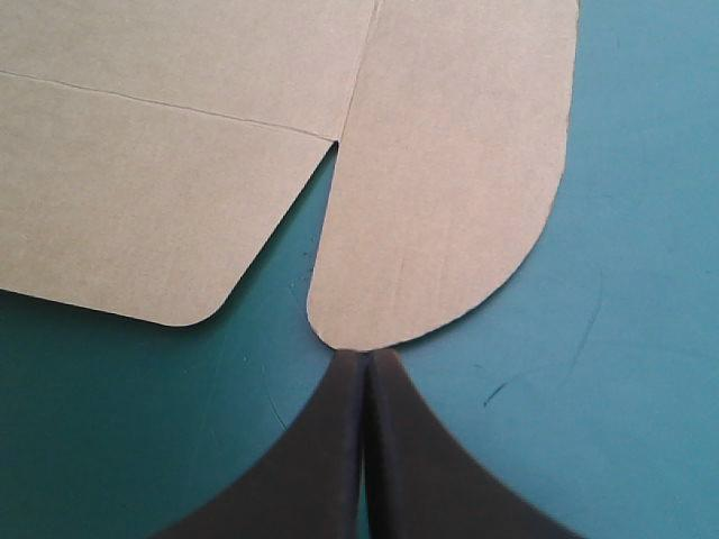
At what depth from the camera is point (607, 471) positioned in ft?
0.553

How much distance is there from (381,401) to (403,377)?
10 millimetres

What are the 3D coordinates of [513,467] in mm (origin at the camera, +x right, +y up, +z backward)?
(47, -68, -170)

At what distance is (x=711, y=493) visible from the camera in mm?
163

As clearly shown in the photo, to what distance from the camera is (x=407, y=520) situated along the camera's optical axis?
6.2cm

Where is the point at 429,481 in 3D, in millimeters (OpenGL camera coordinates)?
(9, -31, -72)

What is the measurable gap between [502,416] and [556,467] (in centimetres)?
2.1

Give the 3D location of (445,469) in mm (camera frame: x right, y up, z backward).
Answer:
(12, -30, -75)

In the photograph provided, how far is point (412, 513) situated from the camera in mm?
64

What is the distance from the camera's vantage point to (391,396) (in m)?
0.096

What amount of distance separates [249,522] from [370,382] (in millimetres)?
43

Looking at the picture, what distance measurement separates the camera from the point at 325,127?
0.695 feet

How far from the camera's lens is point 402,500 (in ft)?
0.219

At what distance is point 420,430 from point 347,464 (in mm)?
15

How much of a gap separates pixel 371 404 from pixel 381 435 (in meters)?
0.011

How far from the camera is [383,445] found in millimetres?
82

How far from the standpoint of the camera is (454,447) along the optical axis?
8.1cm
